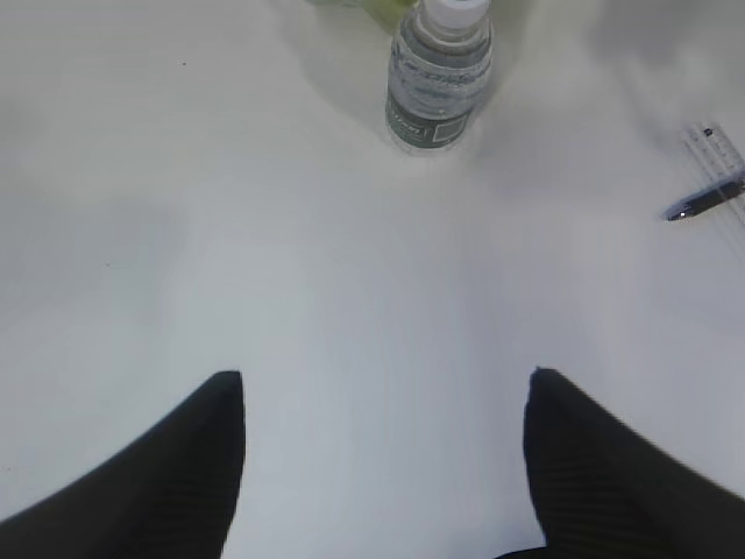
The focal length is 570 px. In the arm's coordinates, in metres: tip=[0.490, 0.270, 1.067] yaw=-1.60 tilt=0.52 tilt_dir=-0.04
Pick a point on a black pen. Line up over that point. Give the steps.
Black pen: at (715, 197)
Going straight down, the gripper lands at: (375, 367)
Gap right in the image ≈ 0.248 m
Gap up in the image ≈ 0.127 m
Image right, in the arm's axes = (cos(yaw), sin(yaw)) = (cos(-1.60), sin(-1.60)) = (-0.029, -1.000)
Image up, in the arm's axes = (-sin(yaw), cos(yaw)) = (1.000, -0.029)
Move = gap right × image right + gap up × image up = 0.248 × (-0.029, -1.000) + 0.127 × (1.000, -0.029) = (0.120, -0.252) m
New position = tip + move = (0.490, 0.270) + (0.120, -0.252) = (0.610, 0.018) m
Distance to move = √(0.120² + (-0.252)²) = 0.279 m
Lined up already (within 0.02 m)? 0.279 ≥ 0.02, so no
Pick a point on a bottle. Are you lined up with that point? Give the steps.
Bottle: at (440, 49)
Going straight down, the gripper lands at: (375, 367)
Gap right in the image ≈ 0.030 m
Gap up in the image ≈ 0.167 m
Image right, in the arm's axes = (cos(yaw), sin(yaw)) = (cos(-1.60), sin(-1.60)) = (-0.029, -1.000)
Image up, in the arm's axes = (-sin(yaw), cos(yaw)) = (1.000, -0.029)
Move = gap right × image right + gap up × image up = 0.030 × (-0.029, -1.000) + 0.167 × (1.000, -0.029) = (0.166, -0.035) m
New position = tip + move = (0.490, 0.270) + (0.166, -0.035) = (0.656, 0.235) m
Distance to move = √(0.166² + (-0.035)²) = 0.170 m
Lined up (within 0.02 m)? 0.170 ≥ 0.02, so no
